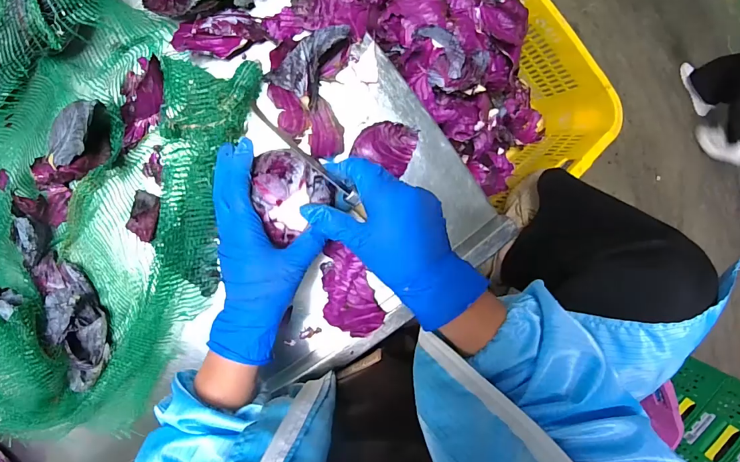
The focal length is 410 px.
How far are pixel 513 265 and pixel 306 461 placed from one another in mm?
434

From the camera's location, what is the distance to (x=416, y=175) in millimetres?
454

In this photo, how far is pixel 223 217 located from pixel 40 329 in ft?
1.016

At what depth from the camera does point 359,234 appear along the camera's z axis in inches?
13.19

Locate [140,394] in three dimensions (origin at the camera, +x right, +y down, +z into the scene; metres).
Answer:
(-0.285, 0.211, 0.431)

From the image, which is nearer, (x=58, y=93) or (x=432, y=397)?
(x=432, y=397)

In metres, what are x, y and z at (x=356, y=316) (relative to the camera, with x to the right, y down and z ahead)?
(-0.014, 0.094, 0.446)

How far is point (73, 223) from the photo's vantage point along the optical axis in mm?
383

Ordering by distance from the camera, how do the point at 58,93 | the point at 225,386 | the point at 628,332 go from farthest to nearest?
the point at 58,93 > the point at 225,386 > the point at 628,332

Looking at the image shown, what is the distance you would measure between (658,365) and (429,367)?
0.675 feet

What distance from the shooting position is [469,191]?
0.466 meters

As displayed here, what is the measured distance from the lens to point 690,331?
258mm

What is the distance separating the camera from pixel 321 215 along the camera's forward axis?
341 millimetres

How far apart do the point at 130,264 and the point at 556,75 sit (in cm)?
86.2

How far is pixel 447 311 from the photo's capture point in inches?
12.69

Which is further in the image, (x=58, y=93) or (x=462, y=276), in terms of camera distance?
(x=58, y=93)

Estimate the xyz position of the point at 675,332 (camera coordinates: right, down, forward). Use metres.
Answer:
(0.249, 0.088, 0.261)

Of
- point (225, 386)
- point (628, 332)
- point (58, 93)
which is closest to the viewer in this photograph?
point (628, 332)

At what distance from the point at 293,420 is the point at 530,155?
2.710ft

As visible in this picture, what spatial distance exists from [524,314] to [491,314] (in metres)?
0.028

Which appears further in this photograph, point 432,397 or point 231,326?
point 231,326

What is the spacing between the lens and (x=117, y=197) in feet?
1.363

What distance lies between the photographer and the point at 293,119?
16.36 inches
